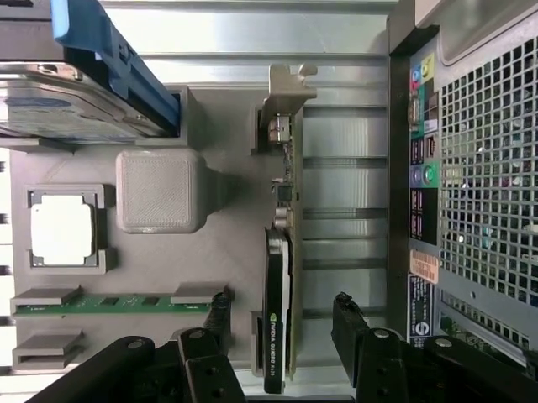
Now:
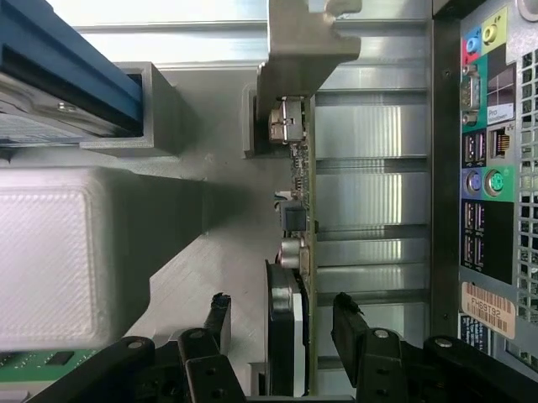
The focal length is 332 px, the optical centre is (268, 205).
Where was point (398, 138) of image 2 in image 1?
[366, 142]
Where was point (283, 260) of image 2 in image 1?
[276, 222]
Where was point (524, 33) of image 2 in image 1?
[442, 72]
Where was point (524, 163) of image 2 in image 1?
[443, 160]
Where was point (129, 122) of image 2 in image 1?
[169, 127]
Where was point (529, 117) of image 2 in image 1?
[445, 128]
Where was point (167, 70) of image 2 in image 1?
[193, 89]
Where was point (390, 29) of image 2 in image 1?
[361, 61]
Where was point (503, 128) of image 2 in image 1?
[432, 136]
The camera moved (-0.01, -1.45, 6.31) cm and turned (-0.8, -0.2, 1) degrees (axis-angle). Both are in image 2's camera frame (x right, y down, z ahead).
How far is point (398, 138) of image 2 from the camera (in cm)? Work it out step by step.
Same point in image 1: (366, 142)
Lens distortion: small
Without the rotation = (366, 142) rotated by (0.8, 0.2, -1) degrees = (366, 135)
Shift in x = 366 - 398 = -32 px
Pixels from centre = 366 - 268 = 98 px
Depth = (focal length * move right - pixels from centre * move ahead) / shift = (332 * (-0.01) - 98 * 6.31) / (-32) = (-3.32 - 618.38) / (-32) = -621.7 / (-32) = 19.4 cm
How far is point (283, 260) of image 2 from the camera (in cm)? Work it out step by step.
Same point in image 1: (276, 222)
Lens distortion: small
Without the rotation = (276, 222) rotated by (0.8, 0.2, -1) degrees = (277, 217)
Shift in y = 217 - 260 = -43 px
Pixels from centre = 217 - 205 = 12 px
Depth = (focal length * move down - pixels from centre * move ahead) / shift = (332 * (-1.45) - 12 * 6.31) / (-43) = (-481.4 - 75.72) / (-43) = -557.12 / (-43) = 13.0 cm
